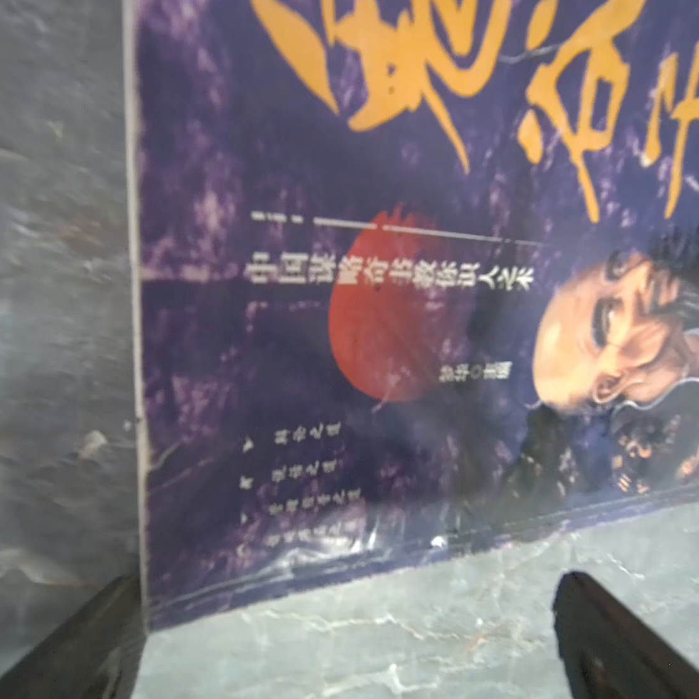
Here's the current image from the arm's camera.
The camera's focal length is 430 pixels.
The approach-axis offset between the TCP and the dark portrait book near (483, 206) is 0.046 m.
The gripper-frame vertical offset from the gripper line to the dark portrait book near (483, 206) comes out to 0.073 m up.
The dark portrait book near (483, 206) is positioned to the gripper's right.
